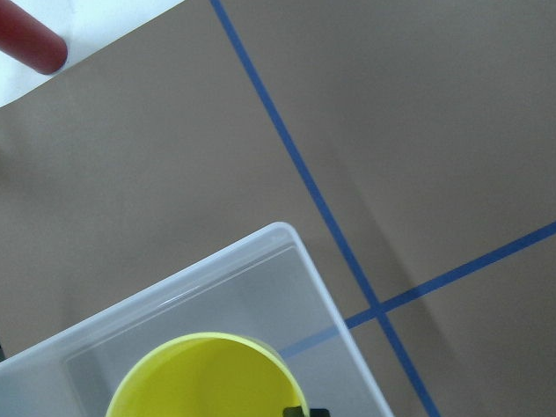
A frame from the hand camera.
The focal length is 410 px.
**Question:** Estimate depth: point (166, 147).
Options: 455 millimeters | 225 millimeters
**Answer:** 455 millimeters

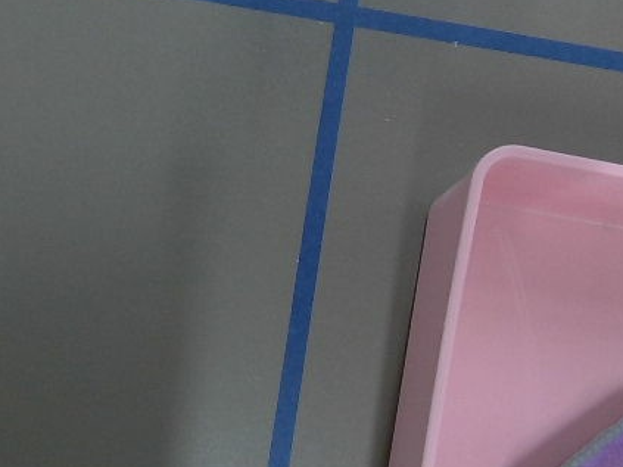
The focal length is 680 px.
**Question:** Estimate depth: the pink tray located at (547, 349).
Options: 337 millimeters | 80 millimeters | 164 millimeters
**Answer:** 337 millimeters

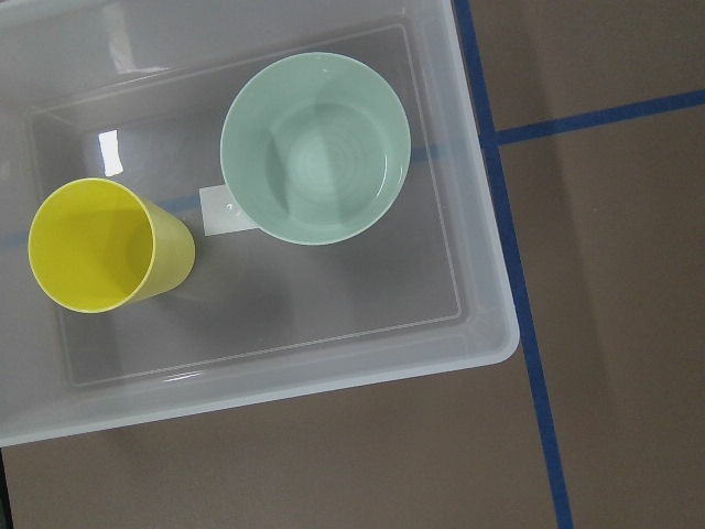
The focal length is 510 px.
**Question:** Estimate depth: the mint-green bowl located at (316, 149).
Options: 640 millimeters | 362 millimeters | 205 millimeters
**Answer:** 362 millimeters

